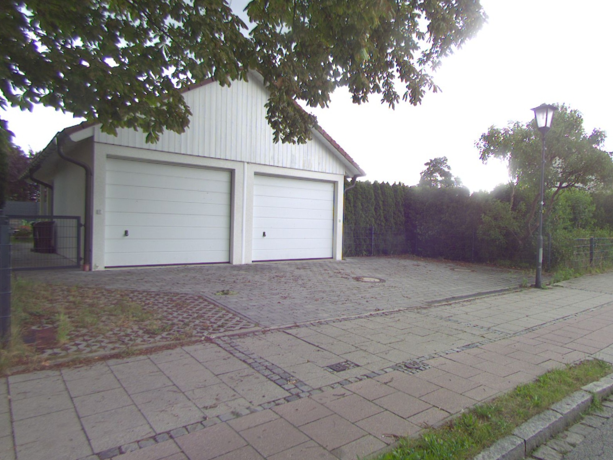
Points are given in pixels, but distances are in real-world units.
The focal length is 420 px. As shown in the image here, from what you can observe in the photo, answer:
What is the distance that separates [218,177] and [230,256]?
6.15ft

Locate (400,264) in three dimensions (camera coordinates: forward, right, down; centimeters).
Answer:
(1209, 277, 99)

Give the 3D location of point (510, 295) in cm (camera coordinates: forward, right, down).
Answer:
(825, 418, 130)

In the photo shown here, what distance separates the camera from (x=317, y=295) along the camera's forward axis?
23.9 ft

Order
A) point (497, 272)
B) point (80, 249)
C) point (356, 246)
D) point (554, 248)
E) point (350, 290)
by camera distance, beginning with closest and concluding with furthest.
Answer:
point (350, 290) → point (80, 249) → point (497, 272) → point (554, 248) → point (356, 246)

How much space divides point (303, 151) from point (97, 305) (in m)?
7.07

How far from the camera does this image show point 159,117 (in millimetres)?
5453

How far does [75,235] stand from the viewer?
10.3 metres

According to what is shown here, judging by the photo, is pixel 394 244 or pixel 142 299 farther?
pixel 394 244

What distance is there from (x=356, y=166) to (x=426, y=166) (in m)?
44.7

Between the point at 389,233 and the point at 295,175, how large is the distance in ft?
18.6

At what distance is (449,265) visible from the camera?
495 inches

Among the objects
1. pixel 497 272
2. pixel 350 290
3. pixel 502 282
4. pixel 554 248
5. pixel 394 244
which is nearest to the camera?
pixel 350 290

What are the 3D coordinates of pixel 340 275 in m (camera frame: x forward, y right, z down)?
(9.60, 0.80, 1.00)

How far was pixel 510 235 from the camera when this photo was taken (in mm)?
13946

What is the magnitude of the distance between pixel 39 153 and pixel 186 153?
13.4ft

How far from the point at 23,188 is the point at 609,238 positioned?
34092mm

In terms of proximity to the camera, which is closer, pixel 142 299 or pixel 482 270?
pixel 142 299

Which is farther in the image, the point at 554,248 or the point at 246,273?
the point at 554,248

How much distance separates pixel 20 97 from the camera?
5.39 metres

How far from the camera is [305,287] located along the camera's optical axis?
7.96 metres

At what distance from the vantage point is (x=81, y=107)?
5.25 meters

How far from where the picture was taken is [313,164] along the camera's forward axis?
38.5 ft
